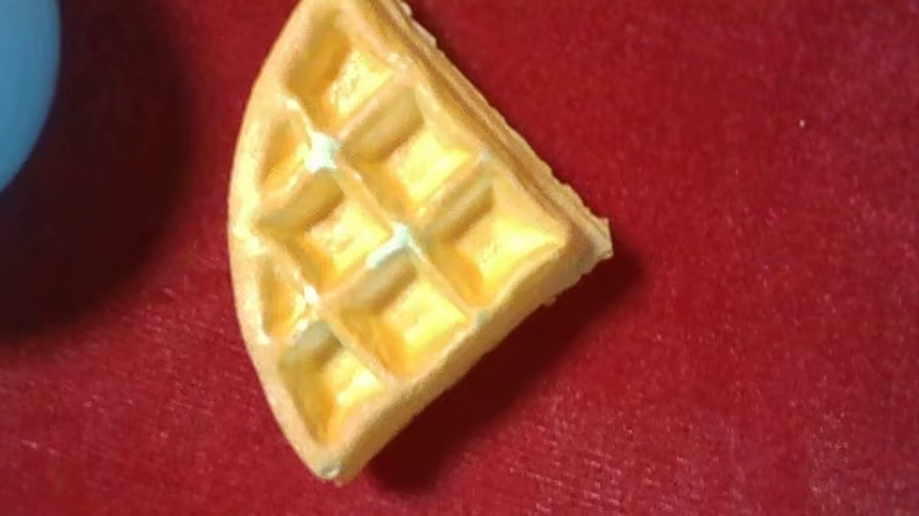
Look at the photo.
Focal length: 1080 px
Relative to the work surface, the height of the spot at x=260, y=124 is 3.5 cm.
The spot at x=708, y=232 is 0.0 cm above the work surface.
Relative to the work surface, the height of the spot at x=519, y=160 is 2.6 cm.
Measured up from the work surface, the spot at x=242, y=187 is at 3.6 cm.
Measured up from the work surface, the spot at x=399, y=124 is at 3.0 cm.
